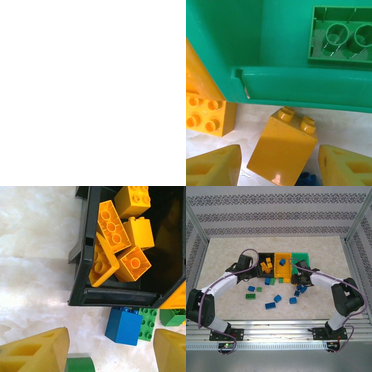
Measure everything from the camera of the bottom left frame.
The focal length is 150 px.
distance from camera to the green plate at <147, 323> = 214 mm
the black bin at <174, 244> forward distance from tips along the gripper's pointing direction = 113 mm
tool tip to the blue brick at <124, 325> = 95 mm
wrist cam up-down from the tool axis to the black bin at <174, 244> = up: 31 mm
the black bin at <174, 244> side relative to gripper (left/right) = right
